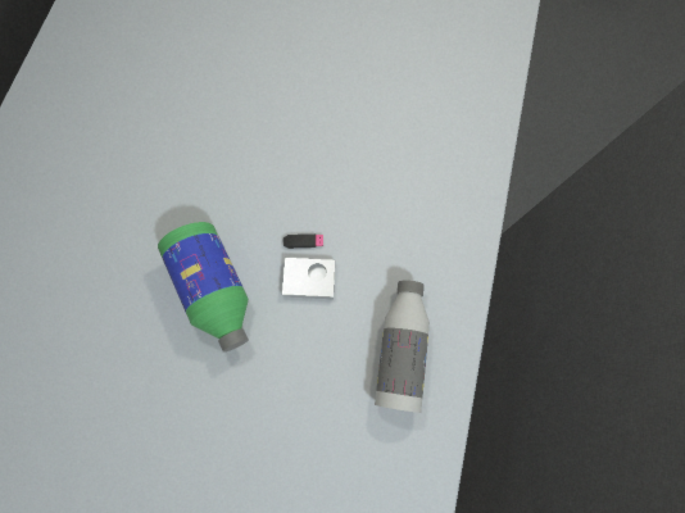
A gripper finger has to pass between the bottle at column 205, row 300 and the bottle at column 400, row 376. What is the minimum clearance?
14.7 cm

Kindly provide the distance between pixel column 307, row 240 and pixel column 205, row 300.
14.6 cm

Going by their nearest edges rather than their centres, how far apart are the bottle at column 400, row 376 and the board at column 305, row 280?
6.4 cm

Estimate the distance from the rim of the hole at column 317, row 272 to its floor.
1.3 cm

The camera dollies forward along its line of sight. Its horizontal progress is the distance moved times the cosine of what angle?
73 degrees

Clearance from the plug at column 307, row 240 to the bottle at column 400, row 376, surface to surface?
10.2 cm

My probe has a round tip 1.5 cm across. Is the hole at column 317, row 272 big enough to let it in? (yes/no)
yes

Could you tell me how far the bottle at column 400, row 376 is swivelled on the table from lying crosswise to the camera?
82 degrees

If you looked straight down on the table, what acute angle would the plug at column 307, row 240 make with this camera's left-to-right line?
3 degrees

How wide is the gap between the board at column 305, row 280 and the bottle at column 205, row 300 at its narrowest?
3.9 cm

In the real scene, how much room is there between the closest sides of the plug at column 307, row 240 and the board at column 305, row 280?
1.5 cm

